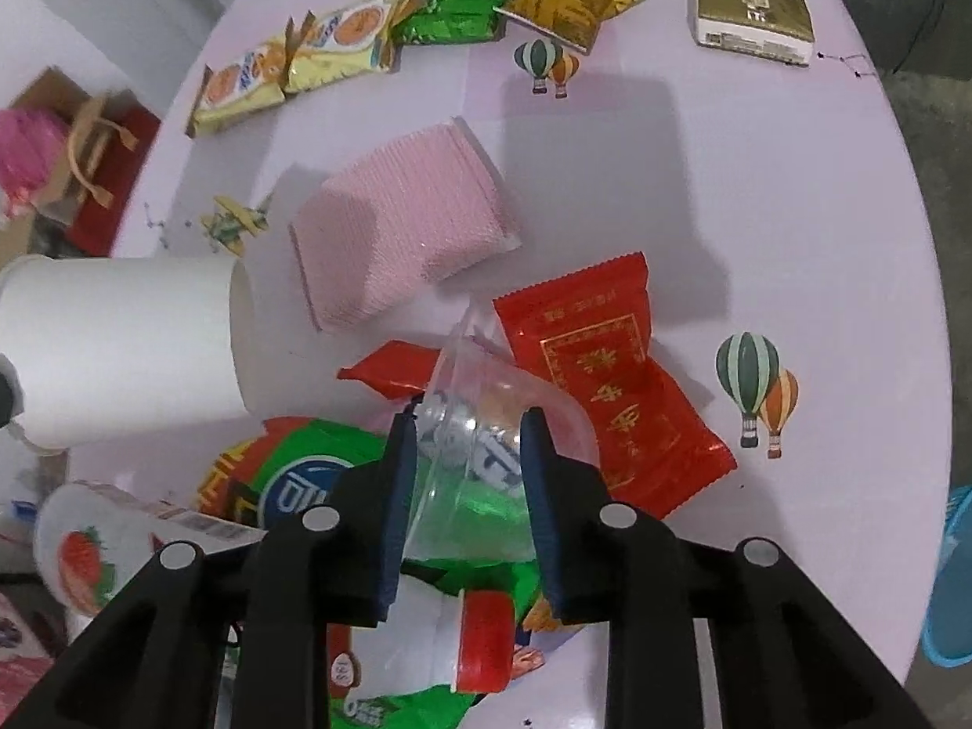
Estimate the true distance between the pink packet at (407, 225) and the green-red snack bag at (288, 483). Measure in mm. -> Around 132 mm.
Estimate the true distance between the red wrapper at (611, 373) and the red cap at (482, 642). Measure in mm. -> Around 117 mm.
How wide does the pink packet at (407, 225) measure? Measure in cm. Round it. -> Around 11 cm.
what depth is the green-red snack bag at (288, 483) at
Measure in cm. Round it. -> Around 19 cm.
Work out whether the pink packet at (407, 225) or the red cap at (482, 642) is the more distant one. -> The pink packet.
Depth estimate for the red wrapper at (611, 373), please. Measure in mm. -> Around 192 mm.
